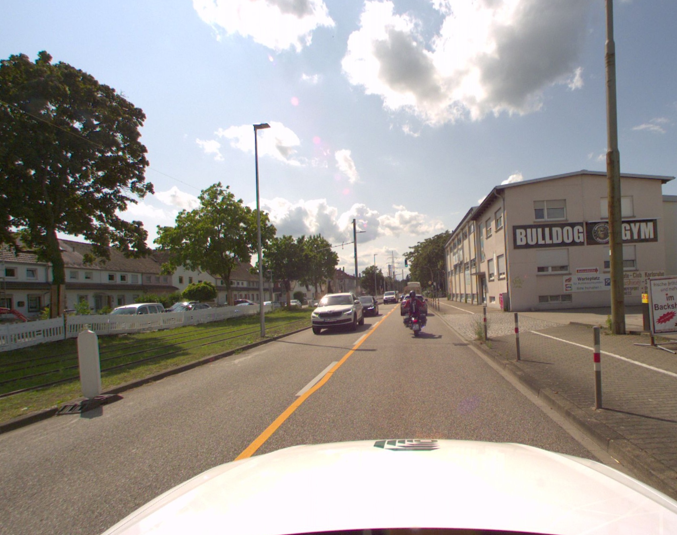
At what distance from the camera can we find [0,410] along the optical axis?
272 inches

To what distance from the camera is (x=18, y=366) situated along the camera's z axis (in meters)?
13.0

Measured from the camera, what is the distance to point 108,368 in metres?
11.1

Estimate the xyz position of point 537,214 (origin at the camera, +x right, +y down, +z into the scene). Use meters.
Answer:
(12.12, -3.21, 22.22)

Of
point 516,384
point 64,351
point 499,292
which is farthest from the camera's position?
point 499,292

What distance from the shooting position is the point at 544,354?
24.9 feet

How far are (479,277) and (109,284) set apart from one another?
40294mm

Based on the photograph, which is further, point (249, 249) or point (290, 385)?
point (249, 249)

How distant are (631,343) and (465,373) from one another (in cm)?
438

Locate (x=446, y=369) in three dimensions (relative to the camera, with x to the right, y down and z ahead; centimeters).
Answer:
(218, 201, 743)

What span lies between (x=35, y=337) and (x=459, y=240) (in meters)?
36.8

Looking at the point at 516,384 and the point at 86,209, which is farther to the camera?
the point at 86,209

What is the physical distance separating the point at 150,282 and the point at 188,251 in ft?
88.9

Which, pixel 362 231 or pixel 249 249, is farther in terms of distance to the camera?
pixel 362 231

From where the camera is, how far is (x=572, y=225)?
21.5 metres

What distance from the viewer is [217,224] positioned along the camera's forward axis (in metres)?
32.6

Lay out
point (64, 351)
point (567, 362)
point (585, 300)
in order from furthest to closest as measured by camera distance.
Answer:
1. point (585, 300)
2. point (64, 351)
3. point (567, 362)

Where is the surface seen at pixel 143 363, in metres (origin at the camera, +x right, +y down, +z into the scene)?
(-5.15, 2.63, 11.46)

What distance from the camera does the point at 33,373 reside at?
1114cm

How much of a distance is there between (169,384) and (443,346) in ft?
22.3

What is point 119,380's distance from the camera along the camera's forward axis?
28.8ft

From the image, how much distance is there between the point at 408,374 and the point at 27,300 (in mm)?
41771

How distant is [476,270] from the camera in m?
32.1
